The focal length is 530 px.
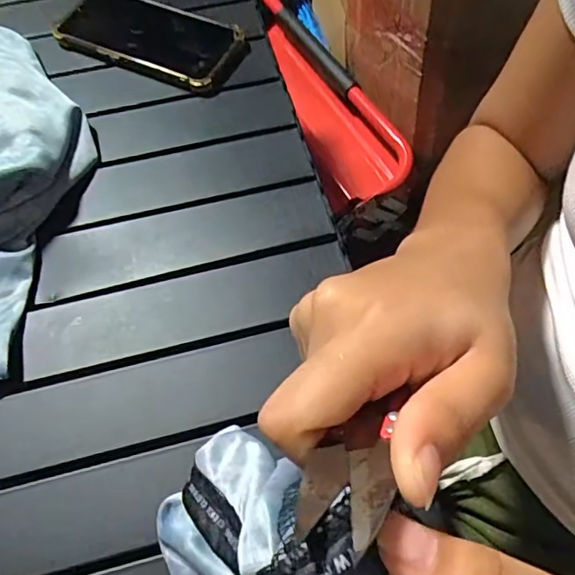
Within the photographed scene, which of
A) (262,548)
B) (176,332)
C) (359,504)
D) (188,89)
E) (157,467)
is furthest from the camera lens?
(188,89)

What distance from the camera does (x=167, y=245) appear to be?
0.401 metres

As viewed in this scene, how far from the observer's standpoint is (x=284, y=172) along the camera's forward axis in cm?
42.7

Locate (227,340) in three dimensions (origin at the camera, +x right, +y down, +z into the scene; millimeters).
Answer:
(-41, 36, 362)

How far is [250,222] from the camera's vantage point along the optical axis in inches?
16.12

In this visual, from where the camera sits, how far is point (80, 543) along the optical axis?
0.987 feet

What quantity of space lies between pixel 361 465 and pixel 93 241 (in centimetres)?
32.3

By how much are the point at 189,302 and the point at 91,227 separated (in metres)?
0.103

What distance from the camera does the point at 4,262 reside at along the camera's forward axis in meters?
0.383

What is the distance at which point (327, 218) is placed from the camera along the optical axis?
40.8 centimetres

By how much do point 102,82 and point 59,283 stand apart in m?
0.208

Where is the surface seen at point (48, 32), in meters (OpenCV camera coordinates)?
(-0.224, -0.239, 0.501)

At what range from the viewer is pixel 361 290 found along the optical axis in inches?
6.63

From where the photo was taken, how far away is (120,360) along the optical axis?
0.356 metres

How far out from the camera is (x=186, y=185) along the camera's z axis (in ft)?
1.368

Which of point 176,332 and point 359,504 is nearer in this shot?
point 359,504

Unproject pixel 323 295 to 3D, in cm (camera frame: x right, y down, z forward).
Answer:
(1.2, 0.3, 17.3)

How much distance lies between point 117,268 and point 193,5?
293mm

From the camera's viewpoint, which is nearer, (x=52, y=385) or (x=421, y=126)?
(x=52, y=385)

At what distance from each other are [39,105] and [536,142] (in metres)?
0.361

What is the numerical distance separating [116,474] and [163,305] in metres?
0.116

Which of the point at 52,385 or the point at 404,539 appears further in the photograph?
the point at 52,385

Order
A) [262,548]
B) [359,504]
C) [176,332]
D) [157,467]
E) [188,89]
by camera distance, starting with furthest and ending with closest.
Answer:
[188,89] > [176,332] > [157,467] > [262,548] > [359,504]
